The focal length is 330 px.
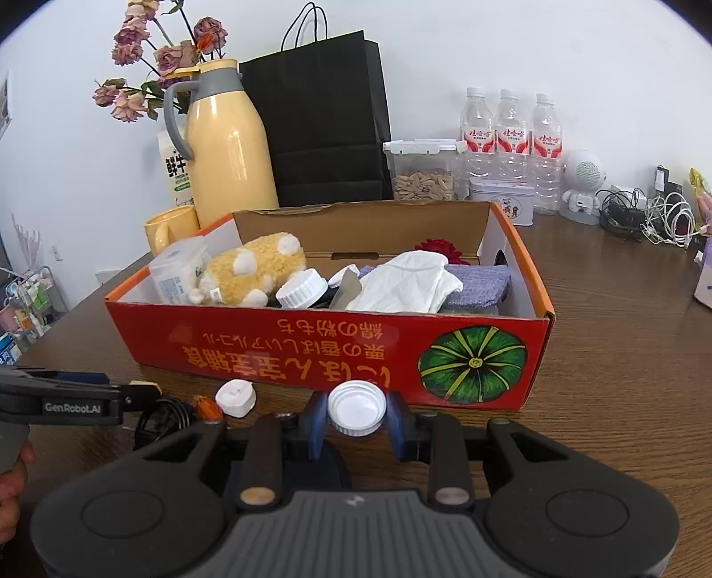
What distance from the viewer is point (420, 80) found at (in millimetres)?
485

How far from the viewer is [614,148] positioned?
1.400 ft

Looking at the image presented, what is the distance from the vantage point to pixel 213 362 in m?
0.224

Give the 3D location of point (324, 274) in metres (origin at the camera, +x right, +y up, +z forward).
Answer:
(-0.037, 0.052, 0.371)

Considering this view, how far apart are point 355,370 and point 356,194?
1.372 ft

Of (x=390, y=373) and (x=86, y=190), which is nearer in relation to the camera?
(x=390, y=373)

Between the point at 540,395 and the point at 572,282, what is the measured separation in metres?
0.188

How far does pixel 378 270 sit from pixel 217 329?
12.7 cm

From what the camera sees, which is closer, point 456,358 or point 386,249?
point 456,358

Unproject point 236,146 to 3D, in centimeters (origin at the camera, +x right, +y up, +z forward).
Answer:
(-17.8, 25.7, 41.7)

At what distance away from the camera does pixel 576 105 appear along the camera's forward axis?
1.353 feet

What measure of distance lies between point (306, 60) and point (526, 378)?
1.856ft

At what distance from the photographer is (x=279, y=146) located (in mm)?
528

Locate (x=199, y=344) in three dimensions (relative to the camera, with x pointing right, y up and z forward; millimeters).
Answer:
(-112, -17, 215)

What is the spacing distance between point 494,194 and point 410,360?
15.46 inches

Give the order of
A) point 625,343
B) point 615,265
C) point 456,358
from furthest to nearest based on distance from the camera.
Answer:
point 615,265
point 625,343
point 456,358

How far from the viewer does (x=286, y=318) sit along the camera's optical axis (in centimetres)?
17.9

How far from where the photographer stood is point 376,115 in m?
0.459

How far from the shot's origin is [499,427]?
3.34 inches

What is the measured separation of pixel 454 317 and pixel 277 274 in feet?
0.548

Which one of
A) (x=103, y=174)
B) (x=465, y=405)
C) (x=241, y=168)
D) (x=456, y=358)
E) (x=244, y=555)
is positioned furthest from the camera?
(x=103, y=174)

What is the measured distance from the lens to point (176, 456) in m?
0.072

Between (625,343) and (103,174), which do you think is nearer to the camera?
(625,343)
